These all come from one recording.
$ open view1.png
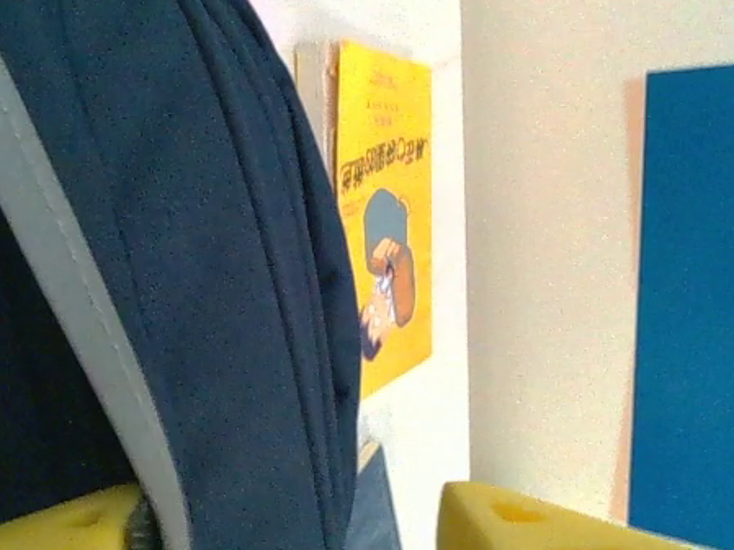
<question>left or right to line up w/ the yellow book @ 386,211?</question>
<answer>Right.</answer>
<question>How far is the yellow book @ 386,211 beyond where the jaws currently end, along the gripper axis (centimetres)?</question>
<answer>31.7 centimeters.</answer>
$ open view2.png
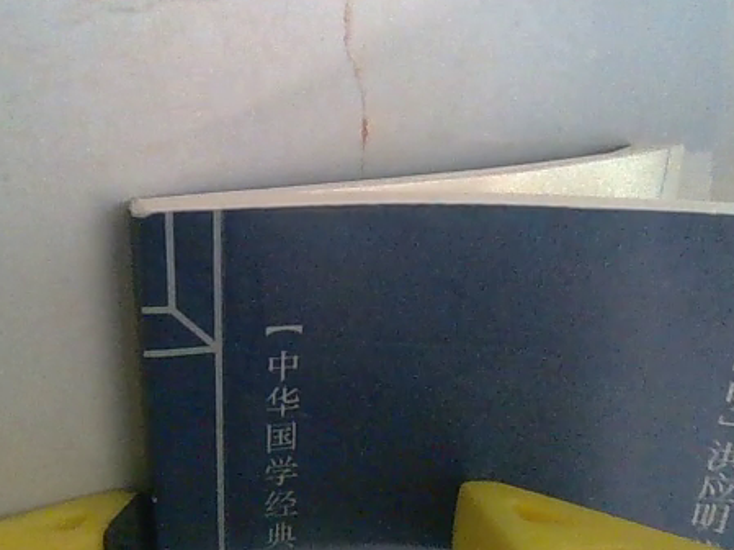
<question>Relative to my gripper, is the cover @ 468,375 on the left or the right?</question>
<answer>Right.</answer>
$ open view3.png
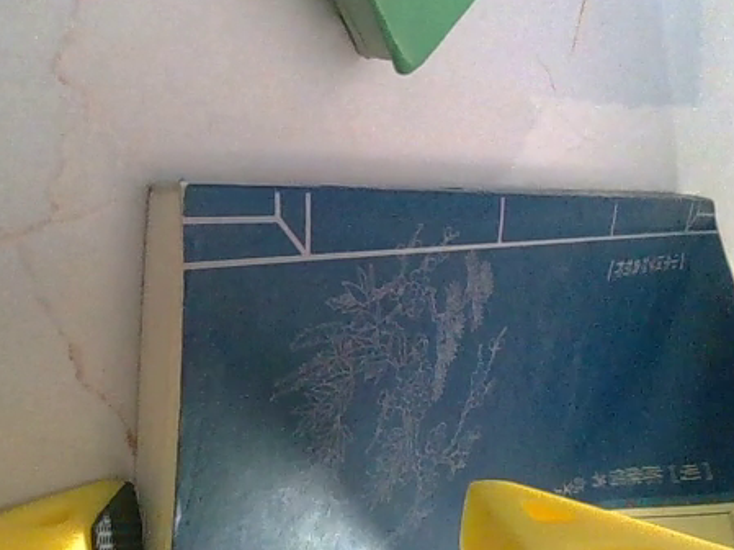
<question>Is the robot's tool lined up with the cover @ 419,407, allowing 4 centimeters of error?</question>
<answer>Yes.</answer>
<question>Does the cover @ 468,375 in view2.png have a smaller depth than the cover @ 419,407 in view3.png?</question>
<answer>Yes.</answer>
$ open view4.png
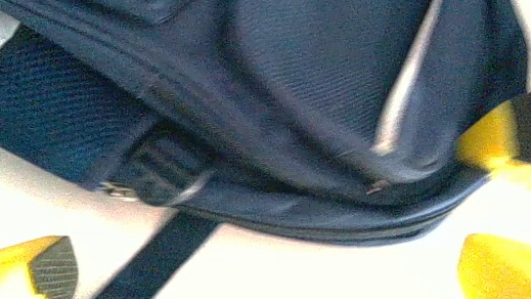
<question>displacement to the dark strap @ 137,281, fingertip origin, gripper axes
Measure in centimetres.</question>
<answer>6.8 centimeters to the left, then 10.8 centimeters down, then 8.1 centimeters forward.</answer>
